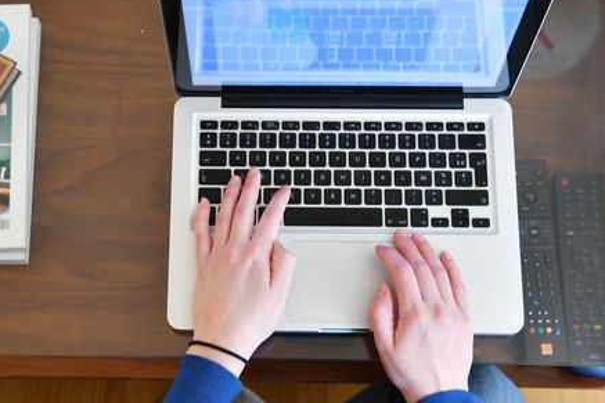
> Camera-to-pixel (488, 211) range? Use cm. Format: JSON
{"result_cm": 105.3}
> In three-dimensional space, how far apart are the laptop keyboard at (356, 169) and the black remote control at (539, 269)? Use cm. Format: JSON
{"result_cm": 19.5}
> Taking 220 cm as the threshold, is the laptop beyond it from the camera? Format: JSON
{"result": false}
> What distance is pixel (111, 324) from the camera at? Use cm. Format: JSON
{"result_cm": 105.4}
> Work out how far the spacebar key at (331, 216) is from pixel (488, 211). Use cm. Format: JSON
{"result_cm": 14.6}
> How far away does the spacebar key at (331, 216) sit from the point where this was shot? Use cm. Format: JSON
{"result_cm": 105.4}
